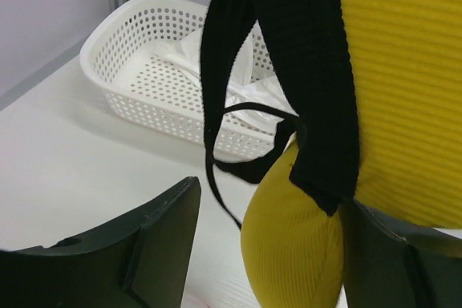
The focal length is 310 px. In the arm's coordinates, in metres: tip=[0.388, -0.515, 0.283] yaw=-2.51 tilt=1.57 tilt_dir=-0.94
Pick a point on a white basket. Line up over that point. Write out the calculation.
White basket: at (123, 34)
Where the gripper would land: (262, 184)
Gap right in the image ≈ -0.189 m
Gap up in the image ≈ 0.360 m
Image right, in the arm's axes = (cos(yaw), sin(yaw)) = (cos(-2.51), sin(-2.51)) = (-0.807, -0.590)
Image up, in the arm's axes = (-sin(yaw), cos(yaw)) = (0.590, -0.807)
Move = gap right × image right + gap up × image up = -0.189 × (-0.807, -0.590) + 0.360 × (0.590, -0.807) = (0.365, -0.179) m
Goal = tip + move = (0.388, -0.515) + (0.365, -0.179) = (0.753, -0.694) m
Length of the move = √(0.365² + (-0.179)²) = 0.407 m
Lined up to begin with (within 0.02 m)? 0.407 ≥ 0.02, so no
